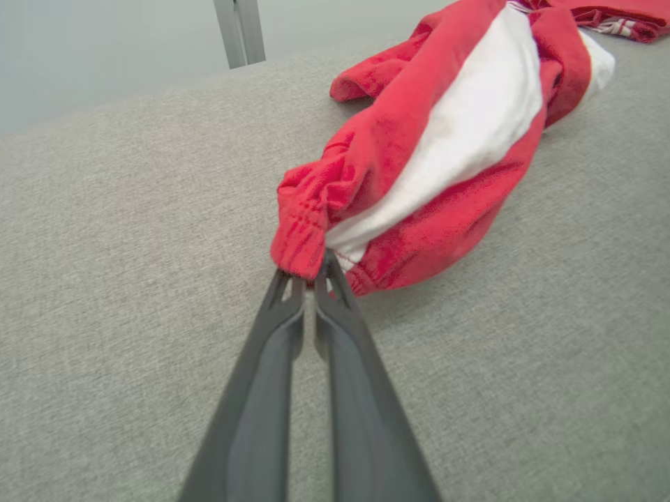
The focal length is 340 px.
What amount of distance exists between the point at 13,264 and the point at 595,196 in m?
0.35

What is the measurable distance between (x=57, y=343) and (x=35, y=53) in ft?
2.01

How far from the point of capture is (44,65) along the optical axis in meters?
0.49

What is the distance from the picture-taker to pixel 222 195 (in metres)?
0.21

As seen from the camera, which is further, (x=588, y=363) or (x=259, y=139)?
(x=259, y=139)

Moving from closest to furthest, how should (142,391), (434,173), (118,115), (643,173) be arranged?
1. (434,173)
2. (142,391)
3. (643,173)
4. (118,115)

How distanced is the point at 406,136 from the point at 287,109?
0.646 feet

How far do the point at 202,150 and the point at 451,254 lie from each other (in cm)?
19.7

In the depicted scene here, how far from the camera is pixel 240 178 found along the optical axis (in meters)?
0.22

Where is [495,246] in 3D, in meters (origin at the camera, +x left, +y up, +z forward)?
(-0.083, 0.003, 0.187)

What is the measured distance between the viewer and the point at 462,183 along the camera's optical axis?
12.4 centimetres

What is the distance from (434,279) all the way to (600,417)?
84mm

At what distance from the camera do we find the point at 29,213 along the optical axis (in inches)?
8.09

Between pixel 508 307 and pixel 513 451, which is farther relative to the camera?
pixel 508 307

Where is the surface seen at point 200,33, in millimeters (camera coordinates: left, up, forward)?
(245, 401, 579)

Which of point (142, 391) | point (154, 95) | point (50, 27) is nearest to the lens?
point (142, 391)

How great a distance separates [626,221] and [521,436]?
14.0cm

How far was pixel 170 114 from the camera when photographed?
288mm

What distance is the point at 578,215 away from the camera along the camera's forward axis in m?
0.20

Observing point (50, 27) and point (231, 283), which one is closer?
point (231, 283)

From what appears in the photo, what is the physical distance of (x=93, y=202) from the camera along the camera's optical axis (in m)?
0.21

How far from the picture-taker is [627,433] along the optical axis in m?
0.14

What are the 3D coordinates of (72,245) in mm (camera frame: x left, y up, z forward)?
(156, 3, 184)
